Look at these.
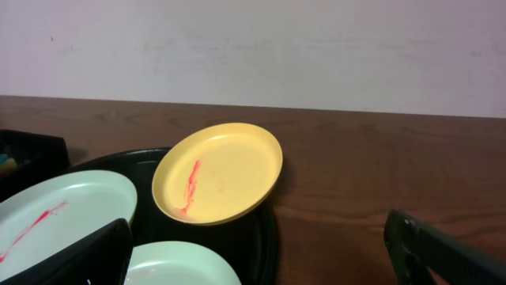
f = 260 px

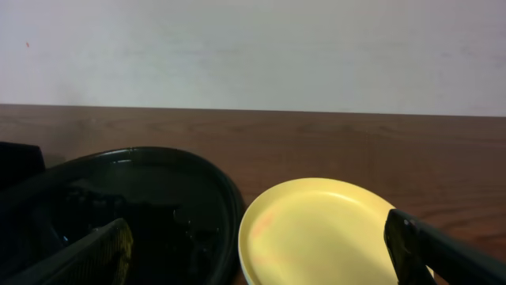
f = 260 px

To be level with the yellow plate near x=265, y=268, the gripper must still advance 0.108 m.
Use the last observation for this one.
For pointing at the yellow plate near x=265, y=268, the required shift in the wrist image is down.
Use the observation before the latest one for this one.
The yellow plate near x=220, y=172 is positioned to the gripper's left.
